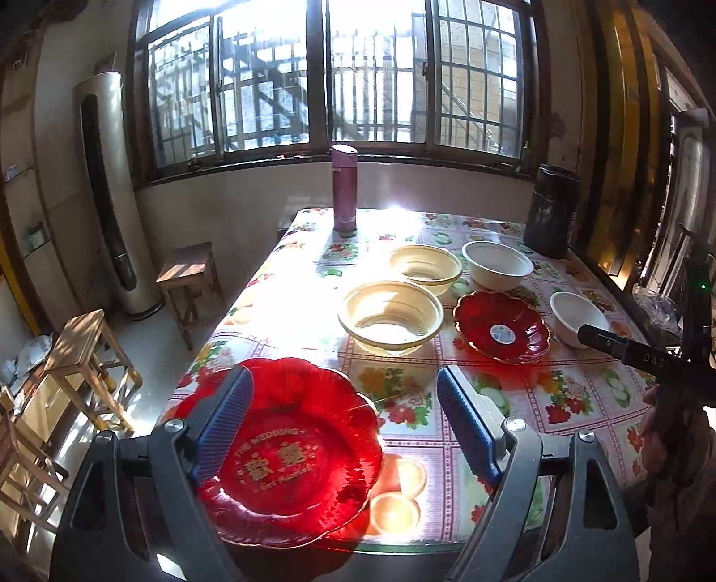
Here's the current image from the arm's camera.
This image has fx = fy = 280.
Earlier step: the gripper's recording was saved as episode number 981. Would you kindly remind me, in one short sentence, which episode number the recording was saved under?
The recording was saved as episode number 981.
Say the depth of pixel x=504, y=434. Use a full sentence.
Seen from the camera, pixel x=504, y=434 lies at a depth of 0.2 feet.
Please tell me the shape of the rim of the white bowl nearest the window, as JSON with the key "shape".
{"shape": "round"}
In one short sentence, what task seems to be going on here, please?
A gripper seems to be handling or arranging the tableware on a table.
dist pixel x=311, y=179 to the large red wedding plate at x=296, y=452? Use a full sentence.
The segment joining pixel x=311, y=179 and the large red wedding plate at x=296, y=452 has a length of 4.6 feet.
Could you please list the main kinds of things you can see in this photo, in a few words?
Plates, bowls, bottle, table, stools, windows
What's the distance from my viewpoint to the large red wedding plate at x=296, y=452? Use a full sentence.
The large red wedding plate at x=296, y=452 lies at roughly 0.8 feet from the camera.
